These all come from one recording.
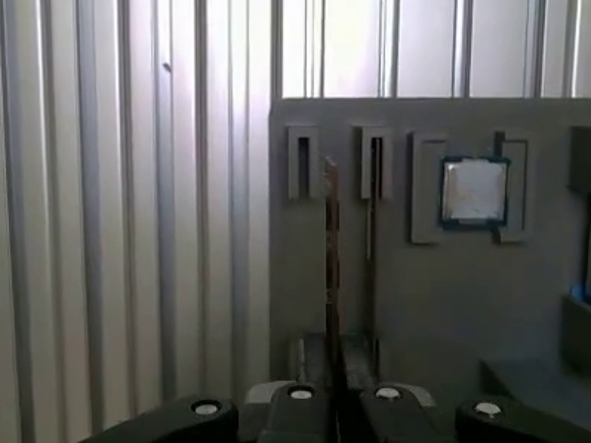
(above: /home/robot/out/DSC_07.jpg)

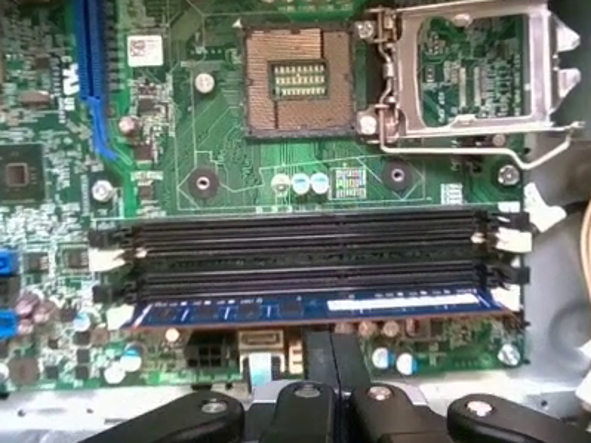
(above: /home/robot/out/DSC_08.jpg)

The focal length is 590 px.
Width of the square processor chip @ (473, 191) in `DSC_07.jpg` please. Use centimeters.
~3.5 centimeters.
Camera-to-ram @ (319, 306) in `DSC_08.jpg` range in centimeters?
~21.4 centimeters.
